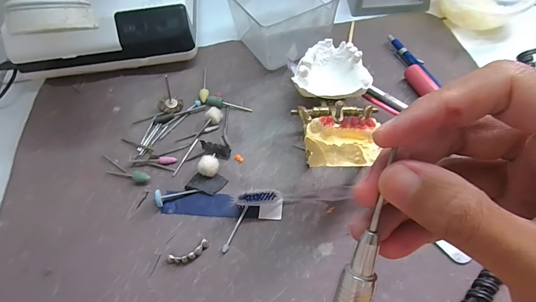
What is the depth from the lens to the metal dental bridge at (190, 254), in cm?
25.8
